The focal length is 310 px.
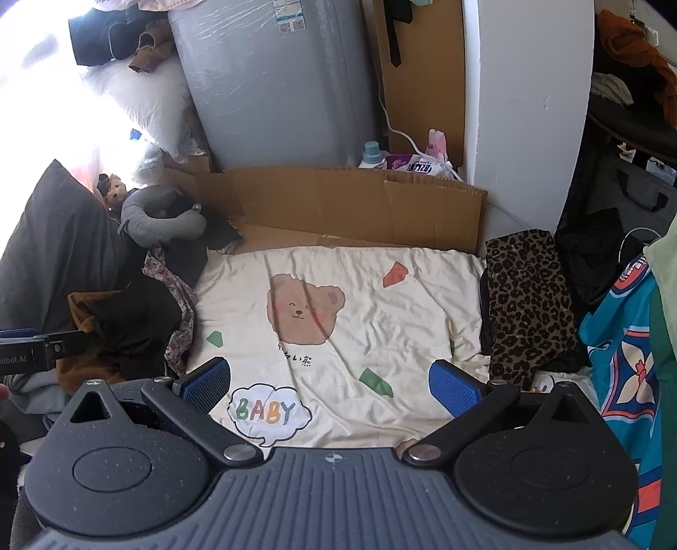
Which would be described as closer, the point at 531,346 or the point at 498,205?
the point at 531,346

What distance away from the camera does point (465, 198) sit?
2.049 feet

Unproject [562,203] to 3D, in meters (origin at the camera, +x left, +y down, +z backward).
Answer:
(-0.501, -0.192, -0.563)

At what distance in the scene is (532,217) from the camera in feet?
2.035

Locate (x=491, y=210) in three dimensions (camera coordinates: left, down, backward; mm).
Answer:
(-347, -180, -646)

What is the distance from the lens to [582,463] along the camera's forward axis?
0.043m

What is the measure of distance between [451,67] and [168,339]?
100.8 cm

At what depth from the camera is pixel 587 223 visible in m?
0.629

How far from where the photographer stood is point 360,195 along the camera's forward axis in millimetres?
760

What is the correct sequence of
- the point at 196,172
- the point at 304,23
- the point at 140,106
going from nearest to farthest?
the point at 304,23
the point at 140,106
the point at 196,172

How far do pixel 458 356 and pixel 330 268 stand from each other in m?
0.386

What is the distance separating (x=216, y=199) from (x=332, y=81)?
0.543 m

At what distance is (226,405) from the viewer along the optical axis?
593mm

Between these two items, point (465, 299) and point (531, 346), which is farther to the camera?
point (465, 299)

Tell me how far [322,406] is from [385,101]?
0.828m

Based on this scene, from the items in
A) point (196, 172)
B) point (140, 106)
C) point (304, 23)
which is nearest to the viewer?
point (304, 23)

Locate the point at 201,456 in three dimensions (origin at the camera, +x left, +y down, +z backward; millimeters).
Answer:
(27, 33, -53)

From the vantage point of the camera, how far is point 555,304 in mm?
541

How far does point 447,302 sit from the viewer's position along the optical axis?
0.671 m

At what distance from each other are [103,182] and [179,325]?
55.6cm

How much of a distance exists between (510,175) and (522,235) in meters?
0.146

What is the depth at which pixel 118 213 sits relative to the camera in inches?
31.86

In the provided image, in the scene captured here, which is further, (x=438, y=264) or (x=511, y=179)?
(x=438, y=264)
